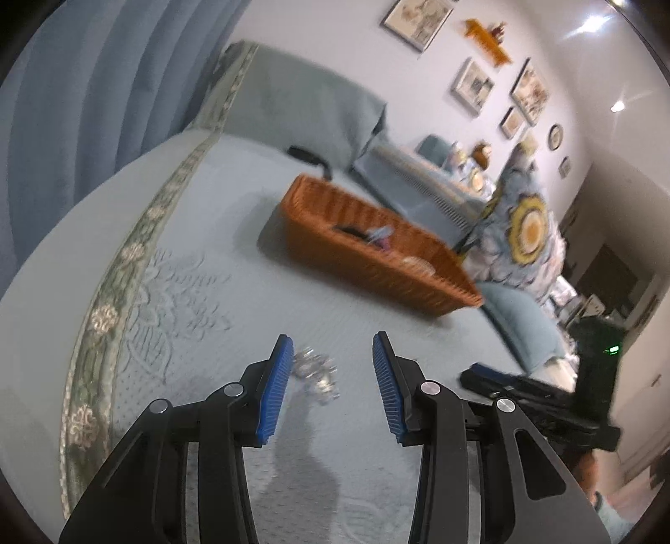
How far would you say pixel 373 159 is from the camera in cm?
104.5

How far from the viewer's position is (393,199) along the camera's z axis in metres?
0.853

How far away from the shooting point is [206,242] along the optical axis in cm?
25.1

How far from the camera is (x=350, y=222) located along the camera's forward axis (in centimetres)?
41.8

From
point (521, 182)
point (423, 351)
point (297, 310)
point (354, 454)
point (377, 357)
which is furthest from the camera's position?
point (521, 182)

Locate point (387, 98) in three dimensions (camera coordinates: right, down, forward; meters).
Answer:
(0.285, -0.972, 1.139)

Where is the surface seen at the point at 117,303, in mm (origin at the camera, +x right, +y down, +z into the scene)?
(-167, 21, 145)

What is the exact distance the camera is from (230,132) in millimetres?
868

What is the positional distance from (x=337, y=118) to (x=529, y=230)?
0.917m

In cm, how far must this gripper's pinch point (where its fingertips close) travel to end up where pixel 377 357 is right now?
3.0

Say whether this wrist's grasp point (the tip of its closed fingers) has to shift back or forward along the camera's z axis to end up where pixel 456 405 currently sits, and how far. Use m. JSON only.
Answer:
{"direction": "back", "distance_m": 0.065}

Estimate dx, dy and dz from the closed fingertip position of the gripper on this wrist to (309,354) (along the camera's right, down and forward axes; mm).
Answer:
(-20, 28, 69)

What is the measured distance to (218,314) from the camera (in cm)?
18.9

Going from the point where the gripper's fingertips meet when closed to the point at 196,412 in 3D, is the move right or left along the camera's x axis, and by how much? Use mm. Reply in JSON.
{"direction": "left", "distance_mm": 41}

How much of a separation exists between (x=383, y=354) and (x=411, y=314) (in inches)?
9.23

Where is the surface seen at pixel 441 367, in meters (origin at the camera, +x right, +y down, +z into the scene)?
(0.121, 0.102, 0.260)

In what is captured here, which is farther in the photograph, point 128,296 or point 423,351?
point 423,351

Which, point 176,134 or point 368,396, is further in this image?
point 176,134

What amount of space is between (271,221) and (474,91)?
67.07 inches

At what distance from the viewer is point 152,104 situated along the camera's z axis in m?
0.404

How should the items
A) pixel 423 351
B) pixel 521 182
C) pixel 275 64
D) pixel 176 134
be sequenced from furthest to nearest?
pixel 275 64, pixel 176 134, pixel 521 182, pixel 423 351

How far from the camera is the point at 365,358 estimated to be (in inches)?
8.79

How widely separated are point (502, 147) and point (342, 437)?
2186 mm

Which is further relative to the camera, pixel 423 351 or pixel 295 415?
pixel 423 351

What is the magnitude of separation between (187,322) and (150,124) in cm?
66.8

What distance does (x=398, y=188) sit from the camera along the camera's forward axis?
0.861 m

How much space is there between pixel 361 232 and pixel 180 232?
0.709 feet
